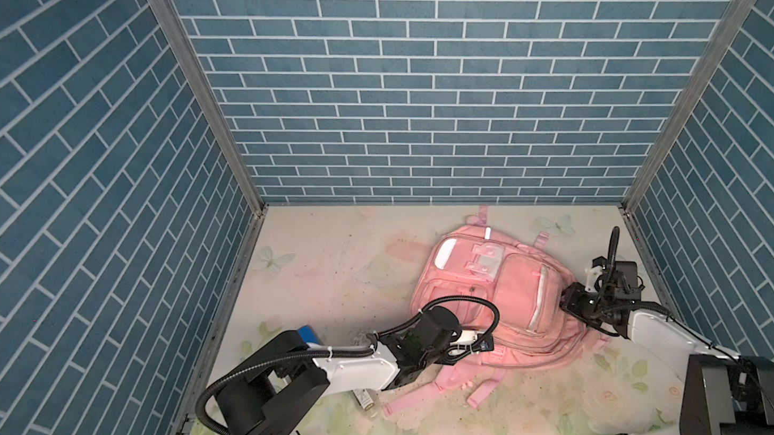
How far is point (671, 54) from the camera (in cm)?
91.6
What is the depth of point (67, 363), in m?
0.60
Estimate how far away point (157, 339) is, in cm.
81.1
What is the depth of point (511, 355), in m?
0.86
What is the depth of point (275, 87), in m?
0.97
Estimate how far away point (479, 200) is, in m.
1.26
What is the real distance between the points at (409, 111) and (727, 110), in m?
0.73
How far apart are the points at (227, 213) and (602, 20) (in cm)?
105.9
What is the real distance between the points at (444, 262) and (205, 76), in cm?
73.9
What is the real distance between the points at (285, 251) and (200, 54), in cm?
52.4
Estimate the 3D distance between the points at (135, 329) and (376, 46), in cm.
76.8
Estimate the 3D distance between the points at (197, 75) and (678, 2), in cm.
107.9
